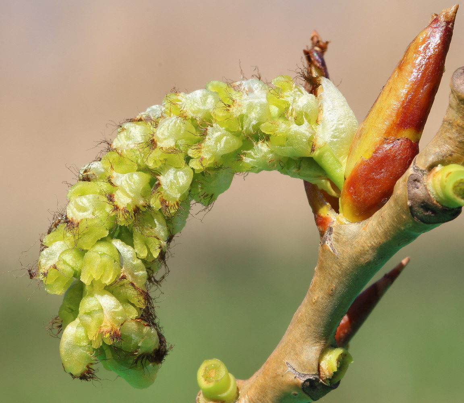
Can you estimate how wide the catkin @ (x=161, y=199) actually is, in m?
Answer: 0.010 m
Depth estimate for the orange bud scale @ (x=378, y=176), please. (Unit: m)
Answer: 0.060 m
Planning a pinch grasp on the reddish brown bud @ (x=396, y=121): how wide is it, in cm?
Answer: 0.4 cm
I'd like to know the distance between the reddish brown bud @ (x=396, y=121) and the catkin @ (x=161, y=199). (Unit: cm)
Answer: 2.2 cm
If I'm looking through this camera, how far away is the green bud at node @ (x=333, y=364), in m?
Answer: 0.065 m
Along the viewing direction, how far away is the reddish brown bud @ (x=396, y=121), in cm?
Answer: 5.9 cm
